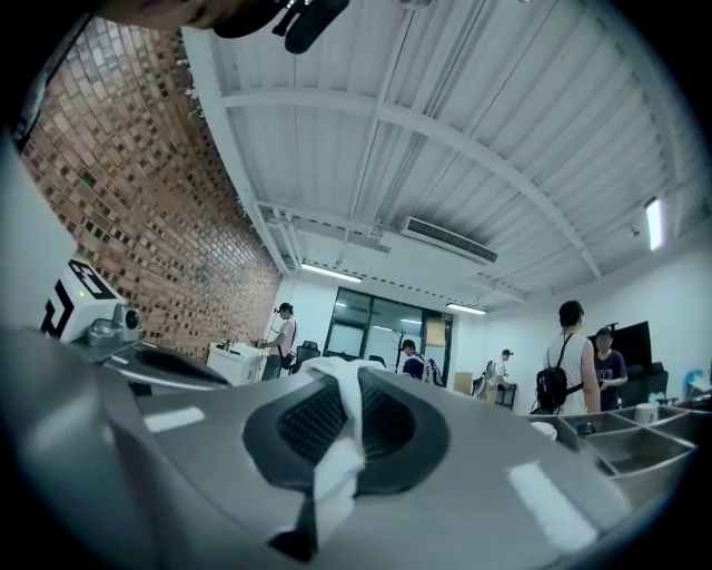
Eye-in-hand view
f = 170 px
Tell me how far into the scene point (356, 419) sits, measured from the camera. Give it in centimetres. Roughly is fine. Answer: Estimated at 8 centimetres.
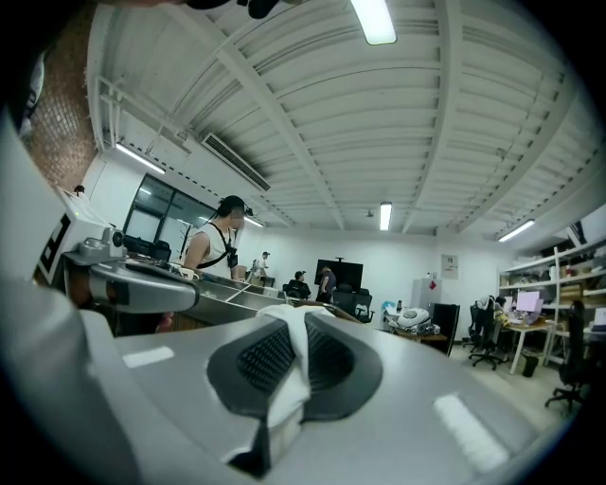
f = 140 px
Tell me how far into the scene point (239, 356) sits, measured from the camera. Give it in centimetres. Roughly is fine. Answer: Estimated at 5 centimetres.
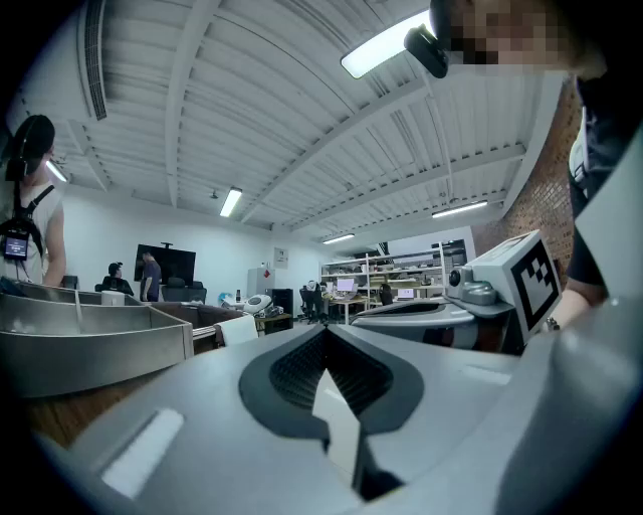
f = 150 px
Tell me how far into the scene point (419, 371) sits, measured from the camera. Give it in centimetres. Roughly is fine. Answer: Estimated at 5 centimetres.
